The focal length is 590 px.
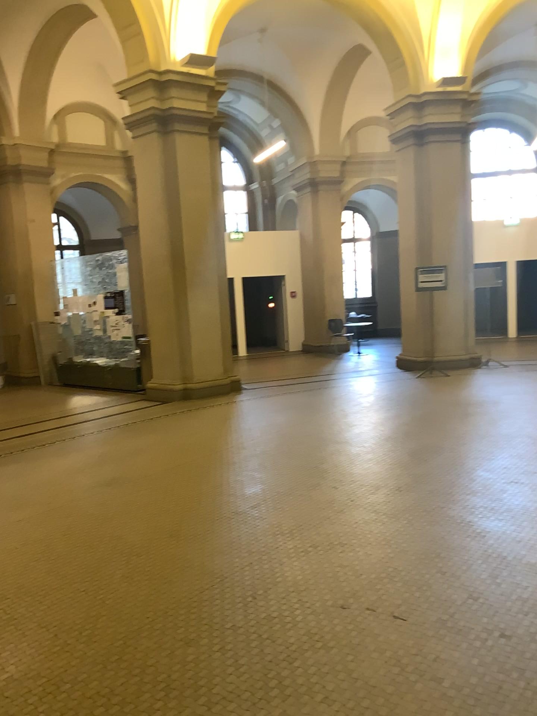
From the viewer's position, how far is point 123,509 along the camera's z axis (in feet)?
14.1

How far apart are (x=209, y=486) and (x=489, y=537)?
6.98 feet

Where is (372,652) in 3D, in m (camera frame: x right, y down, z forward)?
(0.44, 1.27, 2.51)

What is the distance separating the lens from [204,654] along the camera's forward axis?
256 centimetres

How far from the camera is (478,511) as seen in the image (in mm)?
3902

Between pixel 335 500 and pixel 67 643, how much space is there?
2130mm

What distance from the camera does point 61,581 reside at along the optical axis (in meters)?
3.27

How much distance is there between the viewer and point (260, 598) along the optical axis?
298 centimetres

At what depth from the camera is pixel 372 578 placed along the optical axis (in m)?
3.12

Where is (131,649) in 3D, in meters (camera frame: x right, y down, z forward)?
(-0.60, 1.32, 2.62)

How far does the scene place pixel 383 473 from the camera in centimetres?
479

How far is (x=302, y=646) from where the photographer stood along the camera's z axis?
8.44ft

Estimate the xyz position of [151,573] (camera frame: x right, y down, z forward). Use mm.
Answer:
(-647, 1242, 3303)

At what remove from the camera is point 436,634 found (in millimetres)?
2594
